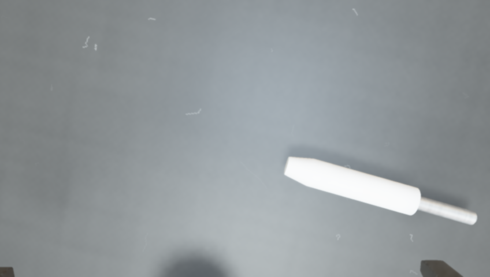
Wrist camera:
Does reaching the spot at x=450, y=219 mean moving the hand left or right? Right.
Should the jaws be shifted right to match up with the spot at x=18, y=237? No.
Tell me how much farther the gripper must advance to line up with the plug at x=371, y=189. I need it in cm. 1.3 centimeters.
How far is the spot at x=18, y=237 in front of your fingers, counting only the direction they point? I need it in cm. 2.3 centimeters.
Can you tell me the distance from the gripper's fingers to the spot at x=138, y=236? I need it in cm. 3.4 centimeters.
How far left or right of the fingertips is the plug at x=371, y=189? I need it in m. 0.042 meters to the right.
